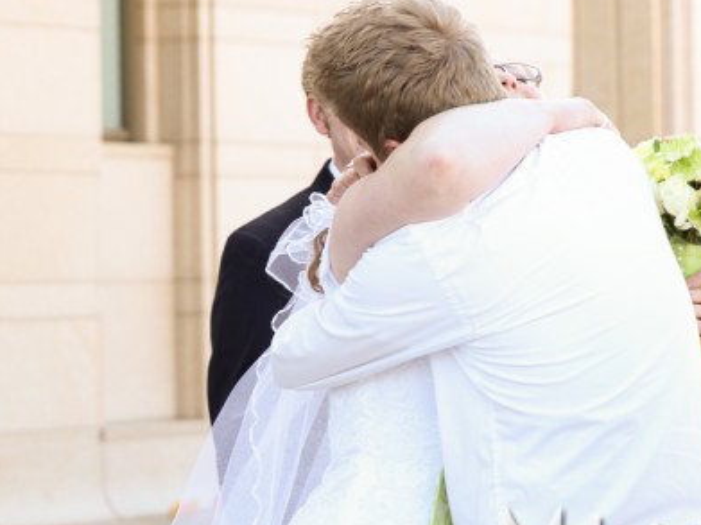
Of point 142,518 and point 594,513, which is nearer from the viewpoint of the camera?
point 594,513

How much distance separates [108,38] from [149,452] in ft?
7.04

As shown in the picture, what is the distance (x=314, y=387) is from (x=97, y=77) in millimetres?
8946

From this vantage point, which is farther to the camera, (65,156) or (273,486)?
(65,156)

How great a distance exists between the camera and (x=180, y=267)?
14031mm

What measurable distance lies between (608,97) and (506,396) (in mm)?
9814

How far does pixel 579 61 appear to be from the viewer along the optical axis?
14.2 metres

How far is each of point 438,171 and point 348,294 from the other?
9.6 inches

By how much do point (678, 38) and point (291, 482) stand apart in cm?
914

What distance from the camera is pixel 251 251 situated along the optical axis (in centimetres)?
579

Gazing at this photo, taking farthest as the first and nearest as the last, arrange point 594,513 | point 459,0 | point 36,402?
point 459,0, point 36,402, point 594,513

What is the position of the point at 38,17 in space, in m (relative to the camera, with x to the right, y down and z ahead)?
(-1.41, -1.11, 13.03)

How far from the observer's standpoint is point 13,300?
12.8m

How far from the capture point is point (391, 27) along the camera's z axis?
4413mm

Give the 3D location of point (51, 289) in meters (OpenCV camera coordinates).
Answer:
(-1.36, 0.12, 13.01)

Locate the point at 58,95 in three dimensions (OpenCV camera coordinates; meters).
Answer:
(-1.33, -0.76, 13.13)

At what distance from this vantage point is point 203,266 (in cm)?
1388

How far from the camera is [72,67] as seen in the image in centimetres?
1321

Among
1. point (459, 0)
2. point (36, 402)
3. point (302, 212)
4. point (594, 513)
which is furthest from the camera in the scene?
point (459, 0)

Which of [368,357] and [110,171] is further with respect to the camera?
[110,171]

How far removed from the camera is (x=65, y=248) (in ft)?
42.9

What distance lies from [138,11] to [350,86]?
32.2 ft

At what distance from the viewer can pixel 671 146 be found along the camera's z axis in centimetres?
505
